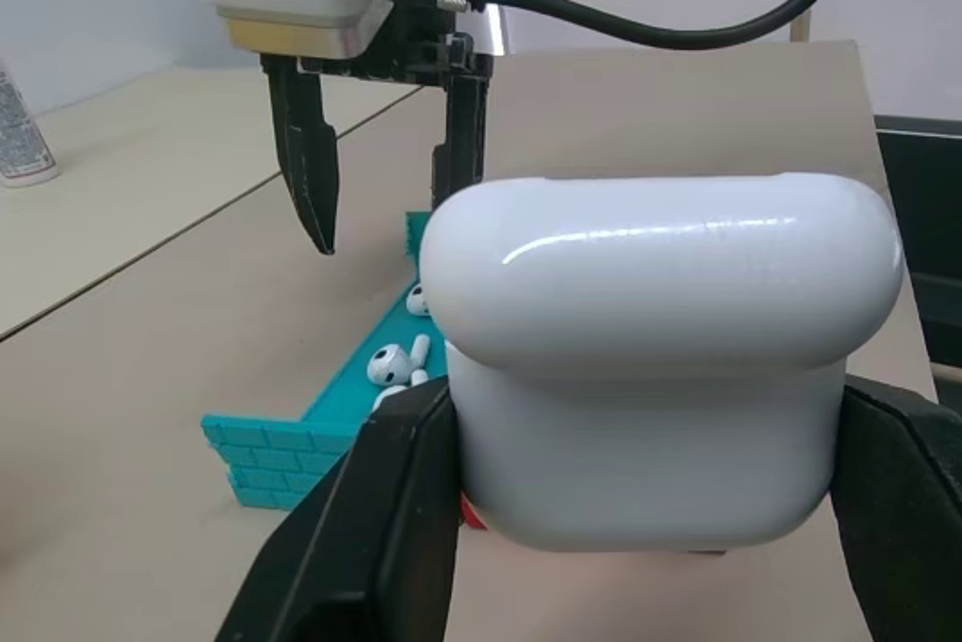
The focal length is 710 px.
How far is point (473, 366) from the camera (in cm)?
8.3
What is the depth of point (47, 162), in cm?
49.8
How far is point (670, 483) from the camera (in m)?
0.087
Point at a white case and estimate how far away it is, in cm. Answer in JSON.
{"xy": [667, 359], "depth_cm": 7.2}
